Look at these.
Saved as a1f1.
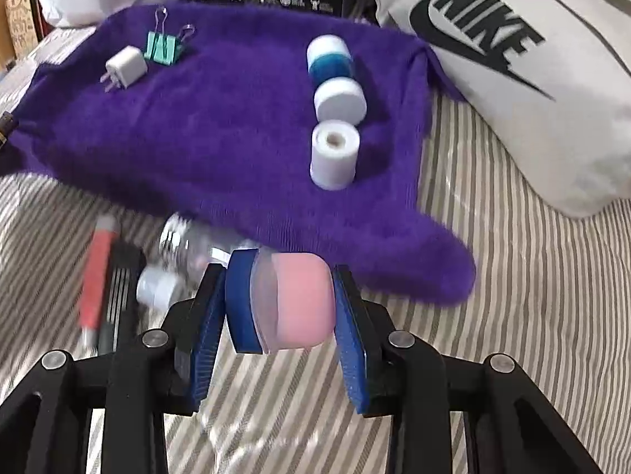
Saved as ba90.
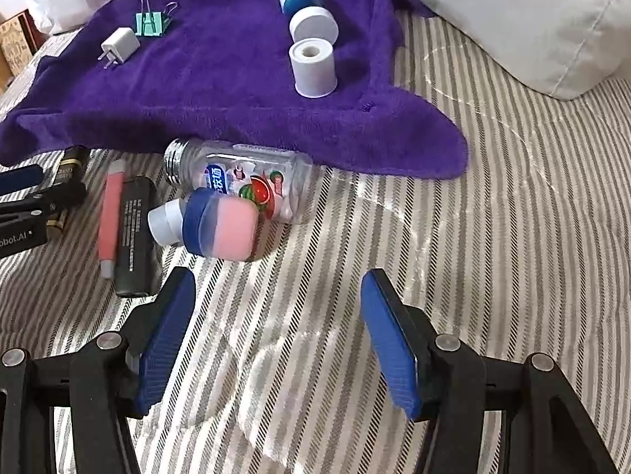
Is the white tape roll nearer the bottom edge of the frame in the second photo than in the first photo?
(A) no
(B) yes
A
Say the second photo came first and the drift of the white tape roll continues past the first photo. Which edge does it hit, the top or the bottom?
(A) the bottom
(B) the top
A
